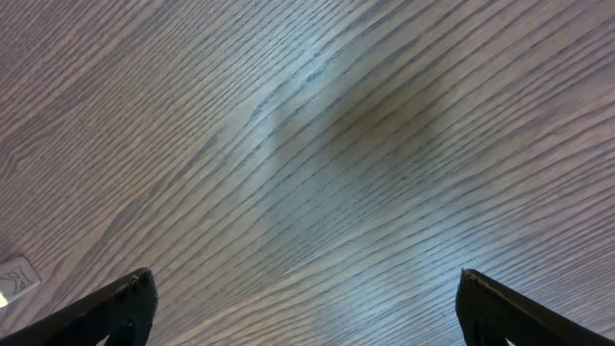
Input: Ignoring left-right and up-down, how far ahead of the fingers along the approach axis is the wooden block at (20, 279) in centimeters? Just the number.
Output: 13.4
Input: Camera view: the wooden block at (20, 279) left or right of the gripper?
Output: left
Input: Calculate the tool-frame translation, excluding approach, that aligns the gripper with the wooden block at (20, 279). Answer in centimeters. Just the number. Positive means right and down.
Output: (-25.0, 12.8)
